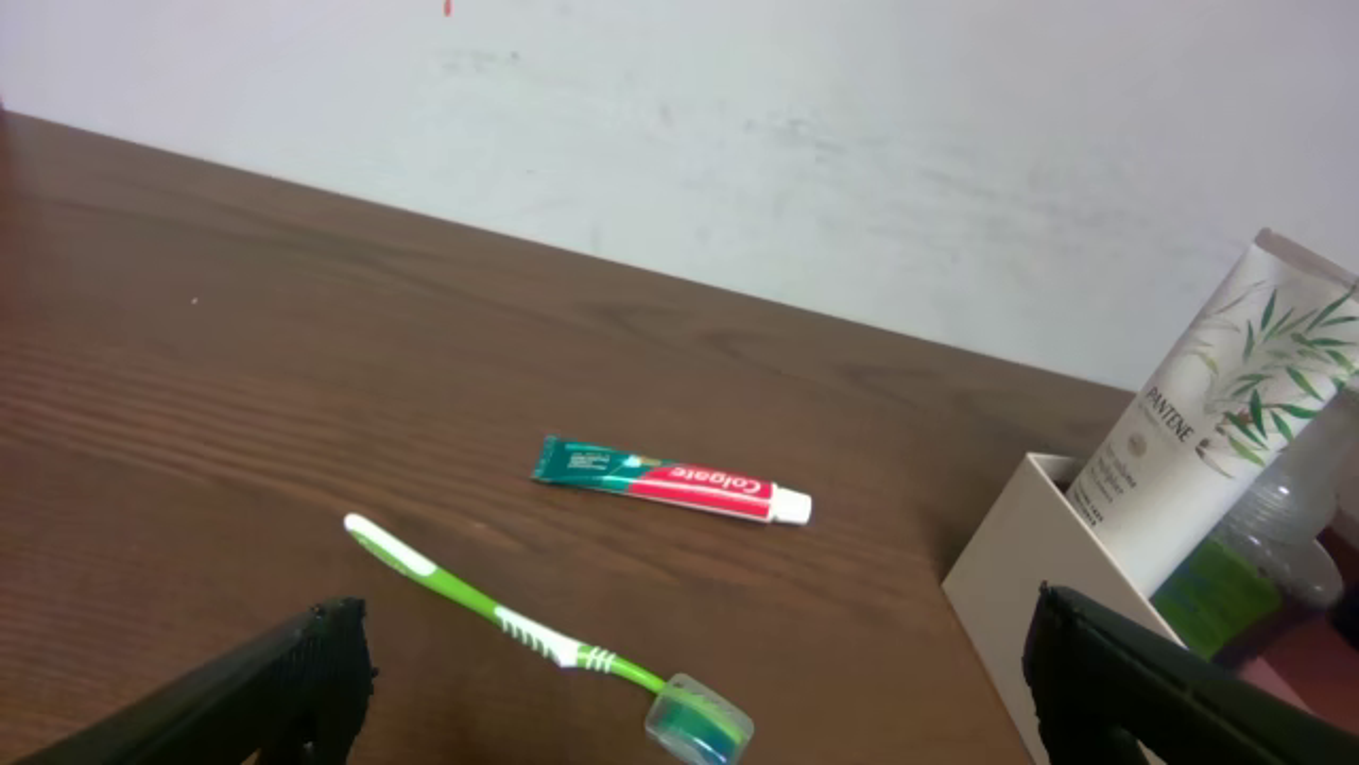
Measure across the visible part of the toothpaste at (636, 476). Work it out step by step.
Actual span ≈ 14.7 cm
Edge pixels: (539, 457), (809, 512)
Apparent span = sqrt((809 - 539)^2 + (512 - 457)^2) = 276 px
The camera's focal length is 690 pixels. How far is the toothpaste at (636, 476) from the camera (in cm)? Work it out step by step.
Distance from the camera = focal length * actual span / apparent span = 690 * 14.7 / 276 = 36.8 cm
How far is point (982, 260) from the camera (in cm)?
59.7
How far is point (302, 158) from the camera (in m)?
0.58
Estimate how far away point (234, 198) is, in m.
0.54
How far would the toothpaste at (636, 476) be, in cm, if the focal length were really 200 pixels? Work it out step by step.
Distance from the camera = focal length * actual span / apparent span = 200 * 14.7 / 276 = 10.7 cm
